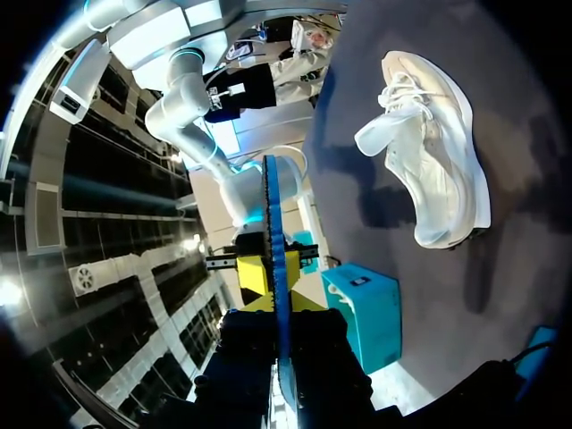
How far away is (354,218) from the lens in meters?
0.63

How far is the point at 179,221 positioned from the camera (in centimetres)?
508.4

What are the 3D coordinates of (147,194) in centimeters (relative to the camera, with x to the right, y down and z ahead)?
(-348.7, -62.5, 388.8)

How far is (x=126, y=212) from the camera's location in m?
3.12

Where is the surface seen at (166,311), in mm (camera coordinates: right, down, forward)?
(-2932, 2306, 3625)

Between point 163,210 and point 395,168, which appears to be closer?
point 395,168

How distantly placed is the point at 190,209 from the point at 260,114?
4.74 metres

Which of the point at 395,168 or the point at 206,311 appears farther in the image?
the point at 206,311

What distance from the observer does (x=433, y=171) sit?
19.6 cm

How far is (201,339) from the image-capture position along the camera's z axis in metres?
4.62

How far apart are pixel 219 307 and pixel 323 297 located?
518.6 cm

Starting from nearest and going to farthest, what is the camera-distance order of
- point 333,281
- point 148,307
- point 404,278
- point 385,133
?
point 385,133 < point 404,278 < point 333,281 < point 148,307

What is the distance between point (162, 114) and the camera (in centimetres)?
36.2

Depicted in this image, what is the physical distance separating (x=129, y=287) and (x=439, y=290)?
14.871ft

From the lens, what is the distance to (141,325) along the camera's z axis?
270.3cm

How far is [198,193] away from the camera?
7.005ft

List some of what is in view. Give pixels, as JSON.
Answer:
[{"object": "insole", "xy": [273, 215]}]

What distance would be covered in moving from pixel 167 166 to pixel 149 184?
104.4cm
